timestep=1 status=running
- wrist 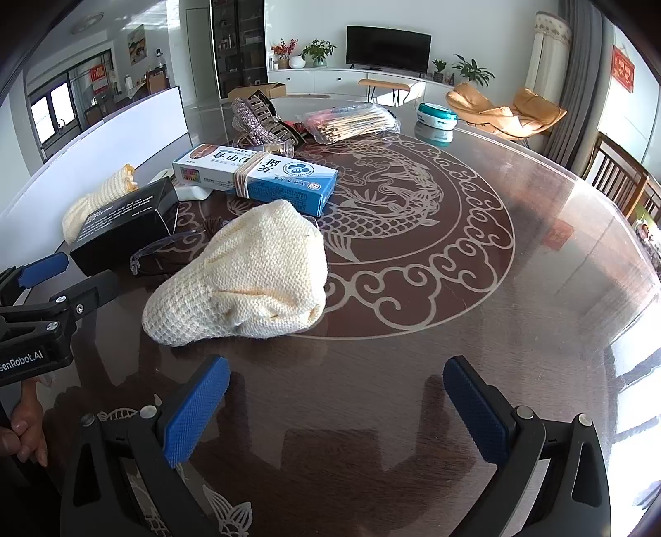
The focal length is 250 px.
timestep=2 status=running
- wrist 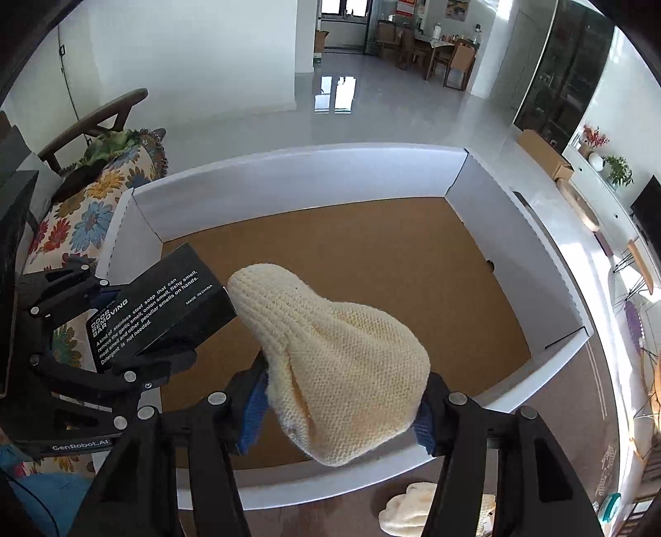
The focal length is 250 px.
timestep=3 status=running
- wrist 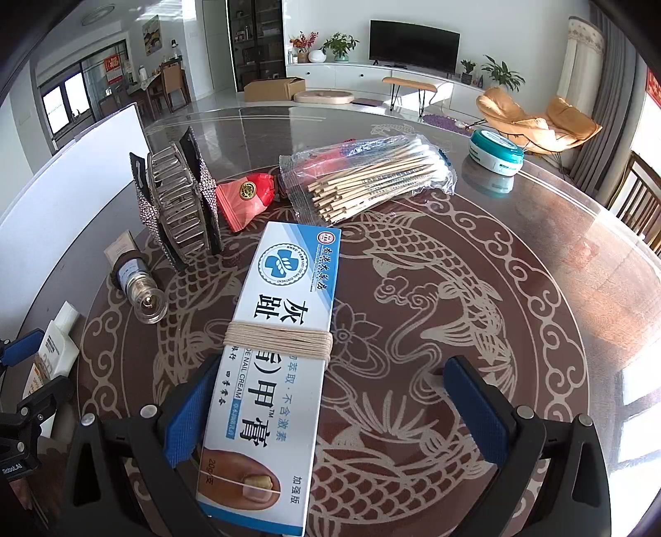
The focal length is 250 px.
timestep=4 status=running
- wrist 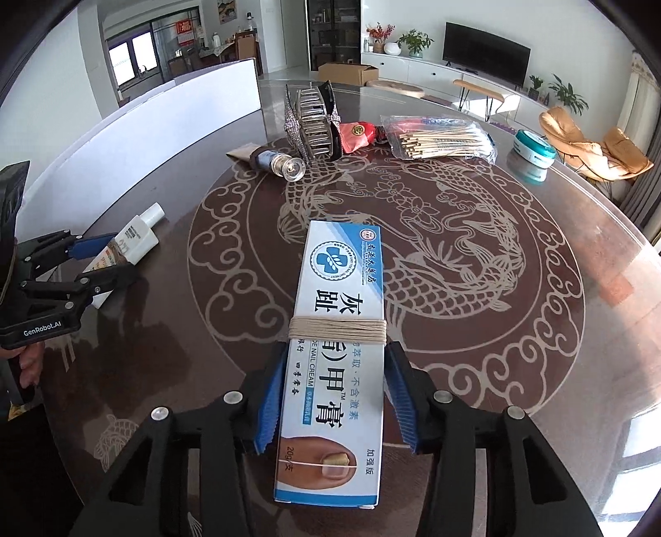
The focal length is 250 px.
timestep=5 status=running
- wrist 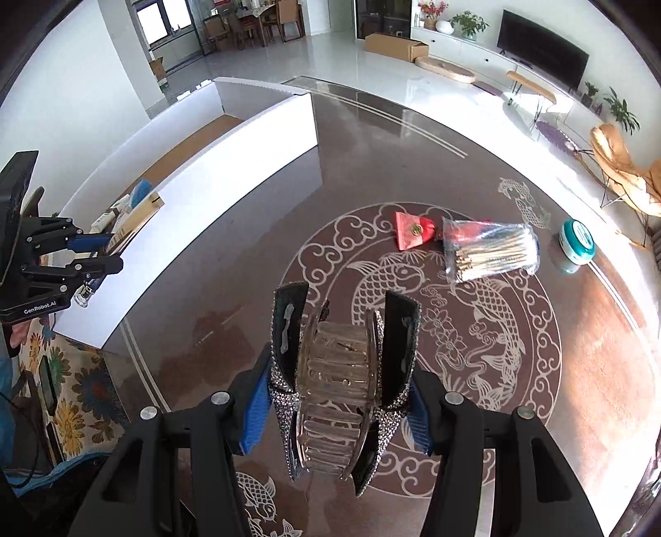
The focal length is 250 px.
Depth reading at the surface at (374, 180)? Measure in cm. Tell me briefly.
Its depth is about 34.9cm.

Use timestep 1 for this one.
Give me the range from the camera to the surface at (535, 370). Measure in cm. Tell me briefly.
It's 11.9cm away.

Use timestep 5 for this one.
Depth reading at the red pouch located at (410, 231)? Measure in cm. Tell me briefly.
28.8cm from the camera.

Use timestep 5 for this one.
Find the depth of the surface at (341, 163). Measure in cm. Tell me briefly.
I'd say 36.9cm.

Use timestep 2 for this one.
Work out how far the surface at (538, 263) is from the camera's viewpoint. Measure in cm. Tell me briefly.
I'd estimate 24.6cm.

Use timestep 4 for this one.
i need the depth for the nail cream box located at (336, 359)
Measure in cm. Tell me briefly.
That's 10.3cm.

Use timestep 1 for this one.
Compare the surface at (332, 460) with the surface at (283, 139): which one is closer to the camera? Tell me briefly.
the surface at (332, 460)

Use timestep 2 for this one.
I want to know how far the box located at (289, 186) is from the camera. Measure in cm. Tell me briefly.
31.4cm, roughly.

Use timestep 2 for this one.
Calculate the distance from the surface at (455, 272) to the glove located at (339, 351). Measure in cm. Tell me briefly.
About 28.2cm, straight-line.

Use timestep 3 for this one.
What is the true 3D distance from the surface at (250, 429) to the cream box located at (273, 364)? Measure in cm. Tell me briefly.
Roughly 2.8cm in a straight line.

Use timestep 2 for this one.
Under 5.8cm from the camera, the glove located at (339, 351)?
nope

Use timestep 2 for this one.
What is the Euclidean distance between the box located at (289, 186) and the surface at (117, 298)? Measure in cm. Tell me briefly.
Estimated: 25.3cm.

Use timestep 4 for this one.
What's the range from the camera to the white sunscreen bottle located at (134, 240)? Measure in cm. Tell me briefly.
Somewhere near 16.5cm.

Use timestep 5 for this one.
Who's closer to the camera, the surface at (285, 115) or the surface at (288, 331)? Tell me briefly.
Going with the surface at (288, 331).

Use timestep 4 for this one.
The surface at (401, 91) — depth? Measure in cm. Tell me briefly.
The camera is 202.9cm from the surface at (401, 91).

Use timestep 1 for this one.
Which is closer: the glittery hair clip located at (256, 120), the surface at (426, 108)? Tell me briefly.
It's the glittery hair clip located at (256, 120).

